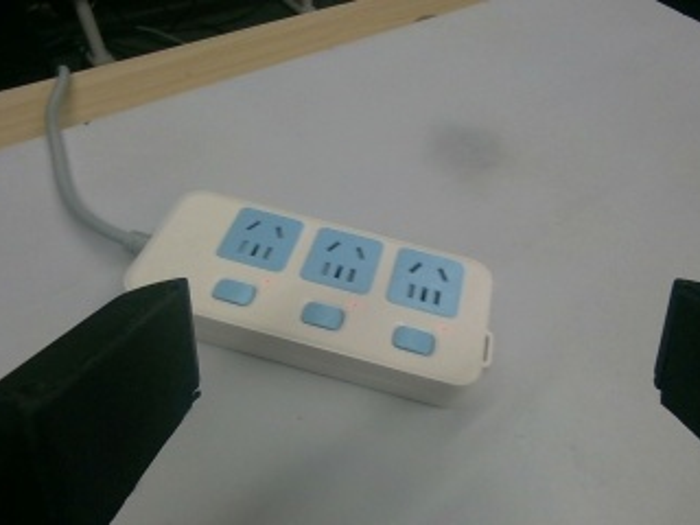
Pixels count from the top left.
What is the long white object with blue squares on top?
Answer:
A power strip
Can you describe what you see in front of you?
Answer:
A white power strip with three blue sockets and three blue buttons lies on a pale grey surface. Its cord runs off over a light wooden edge towards a dark area at the top left. The dark tips of my gripper show at the left and right sides.
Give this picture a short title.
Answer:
Between the Gripper's Jaws
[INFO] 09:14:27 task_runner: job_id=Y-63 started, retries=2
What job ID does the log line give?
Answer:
The job ID in the log line is Y-63.
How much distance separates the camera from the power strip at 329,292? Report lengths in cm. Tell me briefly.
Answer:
The power strip at 329,292 appears at a camera distance of 22.3 cm.
